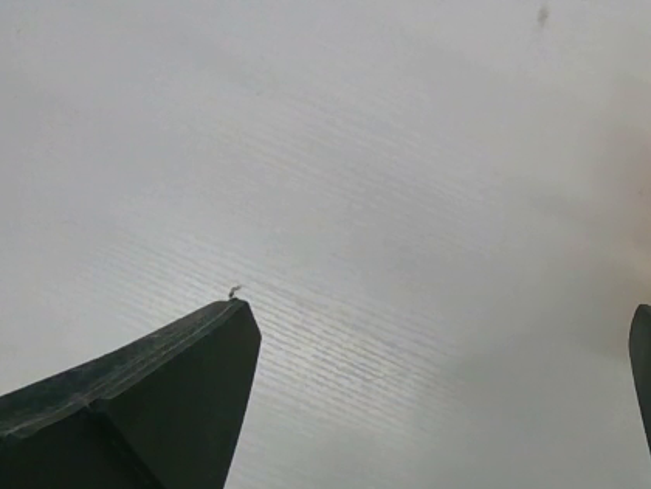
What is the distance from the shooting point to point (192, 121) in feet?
1.180

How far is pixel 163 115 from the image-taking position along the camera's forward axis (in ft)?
1.180

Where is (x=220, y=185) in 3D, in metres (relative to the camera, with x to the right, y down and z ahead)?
(-0.050, -0.029, 0.351)

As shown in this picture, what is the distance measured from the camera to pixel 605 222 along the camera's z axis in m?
0.364

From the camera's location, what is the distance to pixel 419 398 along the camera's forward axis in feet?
1.080

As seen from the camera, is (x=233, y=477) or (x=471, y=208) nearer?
(x=233, y=477)

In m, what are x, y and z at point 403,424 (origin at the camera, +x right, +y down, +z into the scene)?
(0.038, 0.087, 0.325)

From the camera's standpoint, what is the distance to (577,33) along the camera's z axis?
399 mm

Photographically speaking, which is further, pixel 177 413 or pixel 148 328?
pixel 148 328

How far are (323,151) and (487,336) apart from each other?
12.9cm

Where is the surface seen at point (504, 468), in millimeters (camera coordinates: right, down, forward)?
(88, 111, 322)

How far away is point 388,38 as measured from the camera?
0.385 meters

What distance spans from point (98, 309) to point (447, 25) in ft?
0.792

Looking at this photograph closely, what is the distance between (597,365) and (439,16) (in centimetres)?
22.1

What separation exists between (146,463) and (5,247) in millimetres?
258

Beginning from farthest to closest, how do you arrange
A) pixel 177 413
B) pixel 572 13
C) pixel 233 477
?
pixel 572 13 → pixel 233 477 → pixel 177 413

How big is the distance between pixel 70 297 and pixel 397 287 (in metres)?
0.150

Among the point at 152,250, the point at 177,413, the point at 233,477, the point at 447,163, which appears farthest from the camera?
the point at 447,163

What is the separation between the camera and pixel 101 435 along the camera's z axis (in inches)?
3.75

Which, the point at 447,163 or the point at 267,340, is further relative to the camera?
the point at 447,163

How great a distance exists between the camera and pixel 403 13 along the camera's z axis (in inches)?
15.35

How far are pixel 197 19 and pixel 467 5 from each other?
154 mm

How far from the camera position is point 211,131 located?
35.9 centimetres
